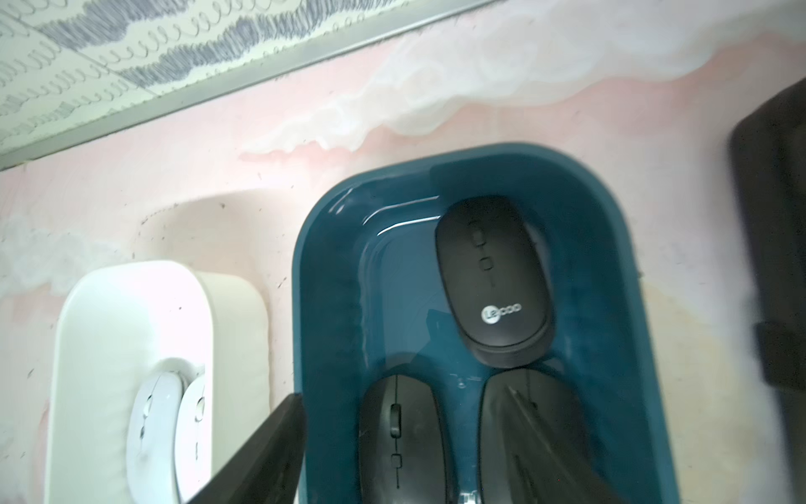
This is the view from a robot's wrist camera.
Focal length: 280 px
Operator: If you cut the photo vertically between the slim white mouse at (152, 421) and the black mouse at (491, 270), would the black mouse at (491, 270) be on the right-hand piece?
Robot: Yes.
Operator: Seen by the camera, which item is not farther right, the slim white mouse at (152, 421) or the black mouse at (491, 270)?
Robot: The slim white mouse.
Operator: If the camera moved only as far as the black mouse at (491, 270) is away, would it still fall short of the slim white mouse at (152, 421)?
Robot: Yes.
